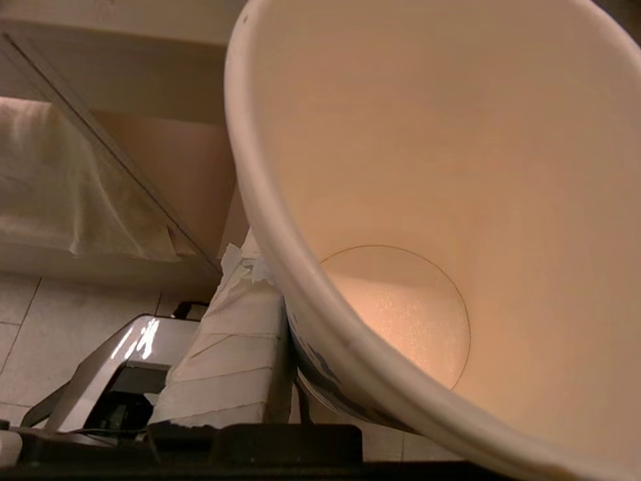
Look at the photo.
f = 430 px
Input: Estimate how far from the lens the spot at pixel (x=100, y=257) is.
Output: Depth: 86.7 centimetres.
